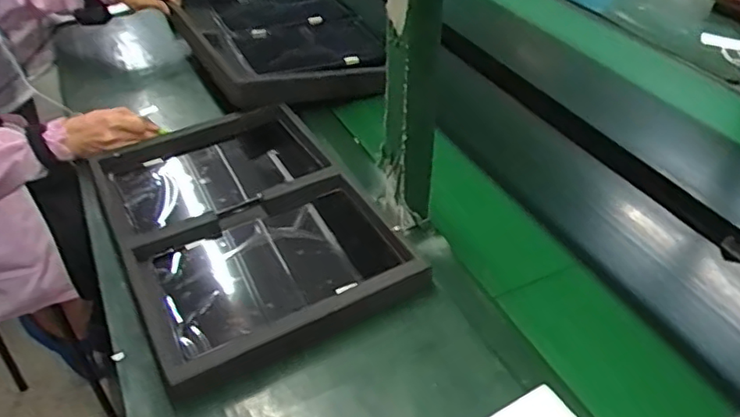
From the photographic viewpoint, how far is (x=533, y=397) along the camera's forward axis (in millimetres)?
557

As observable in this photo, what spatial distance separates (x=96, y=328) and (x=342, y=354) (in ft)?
2.446

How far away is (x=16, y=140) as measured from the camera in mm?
719

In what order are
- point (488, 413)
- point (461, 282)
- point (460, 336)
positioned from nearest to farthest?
point (488, 413), point (460, 336), point (461, 282)

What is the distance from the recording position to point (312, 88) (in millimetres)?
885

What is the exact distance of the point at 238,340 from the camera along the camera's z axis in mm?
585

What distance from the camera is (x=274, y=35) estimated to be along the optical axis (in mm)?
972

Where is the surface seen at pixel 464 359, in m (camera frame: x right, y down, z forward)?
(0.093, 0.150, 0.609)

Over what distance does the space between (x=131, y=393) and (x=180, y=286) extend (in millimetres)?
120

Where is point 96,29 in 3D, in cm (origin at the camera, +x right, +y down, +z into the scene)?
(-42.7, -28.0, 96.0)

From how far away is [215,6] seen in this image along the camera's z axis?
3.318 ft

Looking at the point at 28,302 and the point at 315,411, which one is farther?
the point at 28,302

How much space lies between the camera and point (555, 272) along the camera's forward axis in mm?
711

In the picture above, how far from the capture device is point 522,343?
2.072ft

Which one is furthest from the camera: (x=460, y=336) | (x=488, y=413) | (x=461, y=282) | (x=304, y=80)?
(x=304, y=80)

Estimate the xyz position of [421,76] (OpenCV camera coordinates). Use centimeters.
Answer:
(5.5, -14.0, 65.2)

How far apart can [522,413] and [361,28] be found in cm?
73.6

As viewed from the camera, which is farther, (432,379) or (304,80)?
(304,80)

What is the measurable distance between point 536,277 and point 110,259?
474 millimetres

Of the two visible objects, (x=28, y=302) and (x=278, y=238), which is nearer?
(x=278, y=238)

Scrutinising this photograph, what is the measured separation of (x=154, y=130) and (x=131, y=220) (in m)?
0.140

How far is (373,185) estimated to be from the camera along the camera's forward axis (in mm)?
769

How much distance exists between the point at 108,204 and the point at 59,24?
1.321ft
